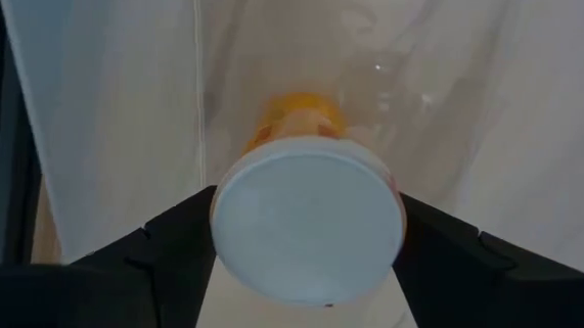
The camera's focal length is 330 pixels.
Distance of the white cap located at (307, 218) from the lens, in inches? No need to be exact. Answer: 3in or so.
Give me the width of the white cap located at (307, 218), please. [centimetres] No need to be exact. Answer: I'd say 5cm.
